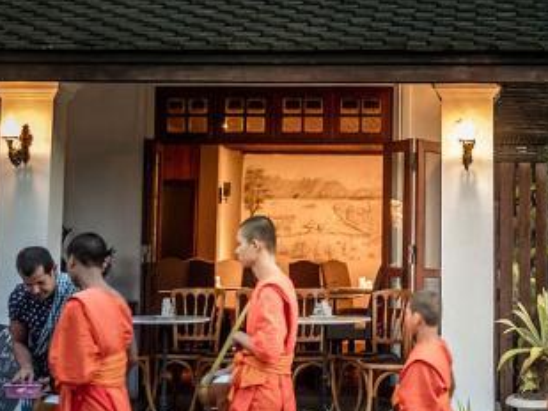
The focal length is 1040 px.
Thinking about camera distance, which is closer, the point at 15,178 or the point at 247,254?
the point at 247,254

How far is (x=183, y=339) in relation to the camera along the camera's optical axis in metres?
9.78

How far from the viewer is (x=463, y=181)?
846 cm

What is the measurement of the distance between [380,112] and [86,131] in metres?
2.99

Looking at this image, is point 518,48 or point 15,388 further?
point 518,48

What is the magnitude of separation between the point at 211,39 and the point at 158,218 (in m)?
3.11

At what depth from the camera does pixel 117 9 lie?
9018 mm

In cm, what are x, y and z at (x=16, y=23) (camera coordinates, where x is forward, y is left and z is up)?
(873, 209, 149)

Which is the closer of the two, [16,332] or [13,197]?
[16,332]

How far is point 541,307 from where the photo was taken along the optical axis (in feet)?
29.0

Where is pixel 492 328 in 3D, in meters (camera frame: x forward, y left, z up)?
(8.30, -1.76, -0.99)

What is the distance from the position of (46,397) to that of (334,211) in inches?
352

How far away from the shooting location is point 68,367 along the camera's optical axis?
531 centimetres

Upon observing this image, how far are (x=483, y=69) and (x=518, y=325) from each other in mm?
2898

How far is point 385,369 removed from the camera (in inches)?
342

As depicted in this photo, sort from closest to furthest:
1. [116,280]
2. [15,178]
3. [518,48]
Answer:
[518,48] < [15,178] < [116,280]

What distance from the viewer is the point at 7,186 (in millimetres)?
9068

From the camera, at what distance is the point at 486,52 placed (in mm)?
7628

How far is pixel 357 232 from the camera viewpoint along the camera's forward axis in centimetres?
1509

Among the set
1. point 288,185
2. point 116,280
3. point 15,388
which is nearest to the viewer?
point 15,388

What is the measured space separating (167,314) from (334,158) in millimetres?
6007

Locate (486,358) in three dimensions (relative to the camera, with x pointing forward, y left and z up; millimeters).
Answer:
(8341, -1718, -1239)

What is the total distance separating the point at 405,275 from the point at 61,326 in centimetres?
468
